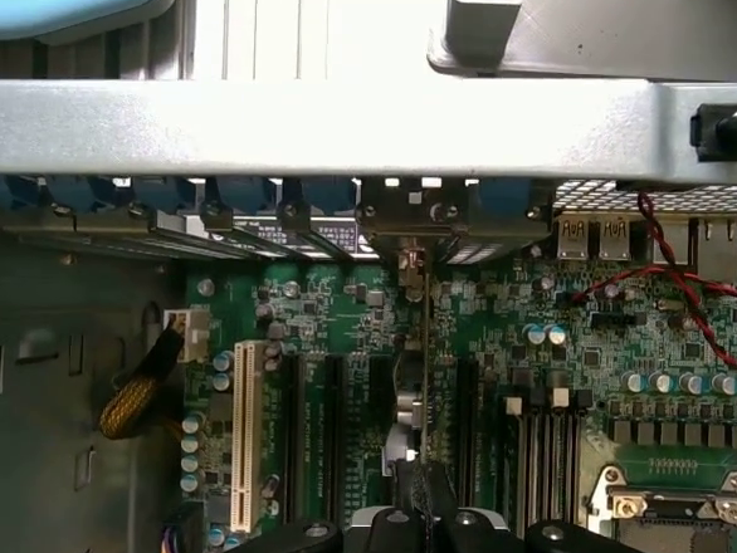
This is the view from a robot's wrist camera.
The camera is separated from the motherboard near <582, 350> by 23cm.
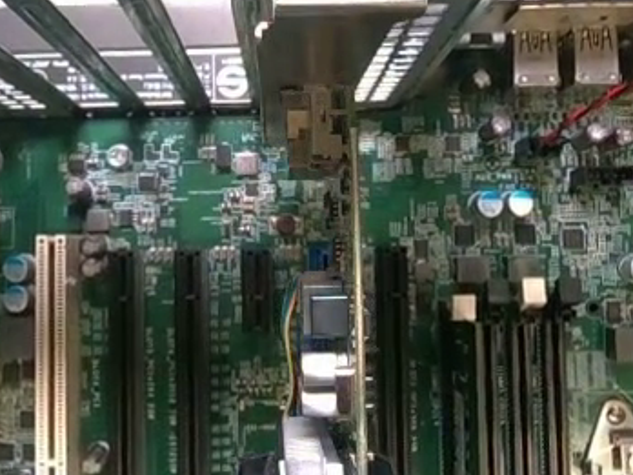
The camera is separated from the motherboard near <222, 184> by 23cm.
